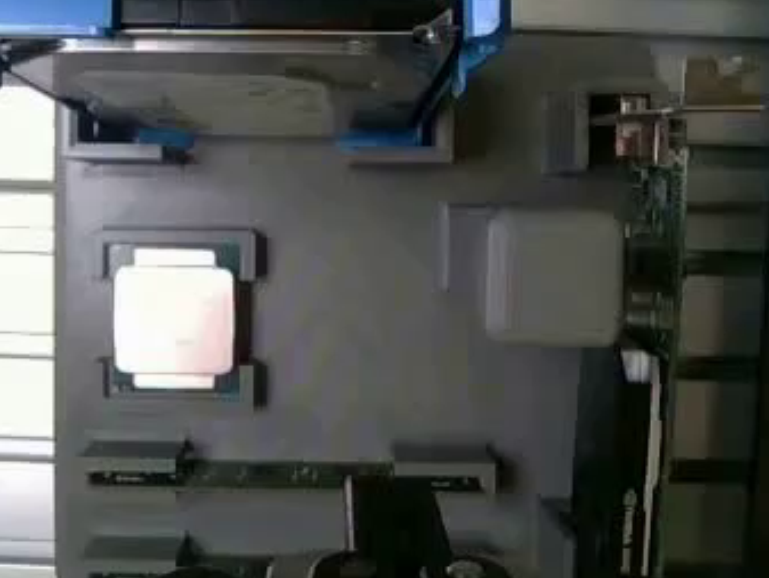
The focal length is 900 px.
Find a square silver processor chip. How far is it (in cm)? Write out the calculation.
Pixel: (172, 307)
Opposite edges: (115, 326), (233, 326)
Span in pixels = 233 − 115 = 118 px
Physical span ≈ 4.2 cm
Distance from the camera = focal length × physical span / span in pixels = 900 × 4.2 / 118 = 32.0 cm
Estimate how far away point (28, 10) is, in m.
0.17
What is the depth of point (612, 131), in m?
0.28
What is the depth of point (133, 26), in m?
0.18
